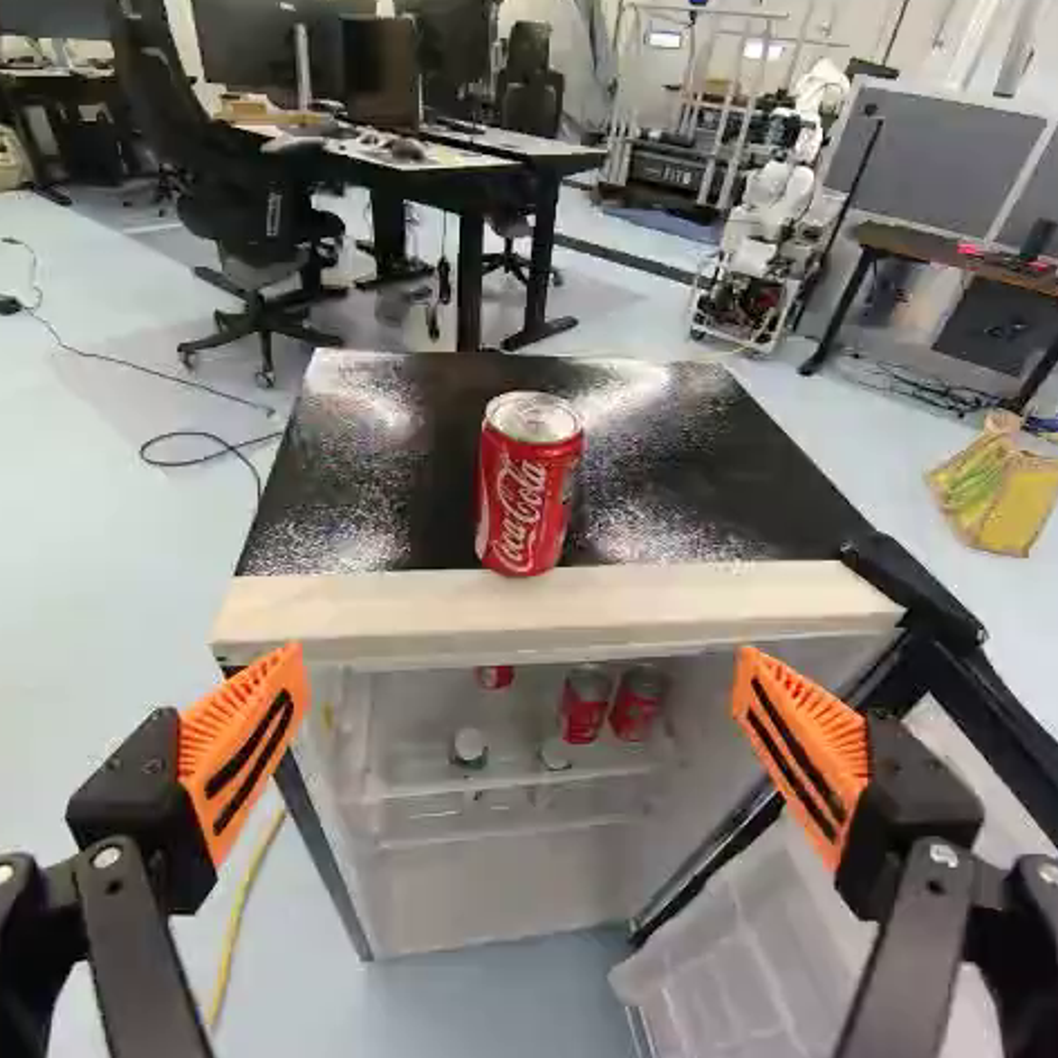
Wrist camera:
(1) Is the red can seen at <527, 483>'s width under 1.6 in?
Solution: no
(2) Along its longest axis, how long is the red can seen at <527, 483> in inches?
Solution: 4.3
(3) Ranking the fridge seen at <391, 465> and the red can seen at <527, 483> by distance from the camera, which comes out farther?
Solution: fridge
